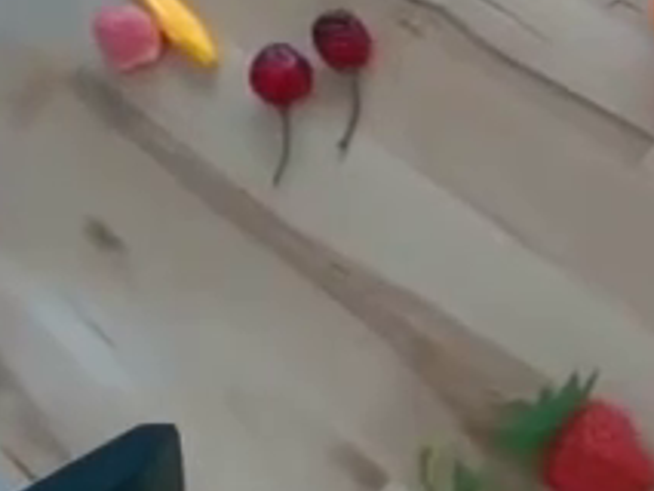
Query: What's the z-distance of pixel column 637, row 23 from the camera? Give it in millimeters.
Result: Roughly 353 millimeters.
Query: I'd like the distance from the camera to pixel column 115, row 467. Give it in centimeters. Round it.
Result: Pixel column 115, row 467 sits about 9 centimeters away.
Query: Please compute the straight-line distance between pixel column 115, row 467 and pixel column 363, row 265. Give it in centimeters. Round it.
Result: I'd say 27 centimeters.
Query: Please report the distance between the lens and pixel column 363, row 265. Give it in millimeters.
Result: The depth is 356 millimeters.
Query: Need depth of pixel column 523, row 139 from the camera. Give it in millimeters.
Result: 352 millimeters from the camera.
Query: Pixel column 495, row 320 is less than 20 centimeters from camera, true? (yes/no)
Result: no
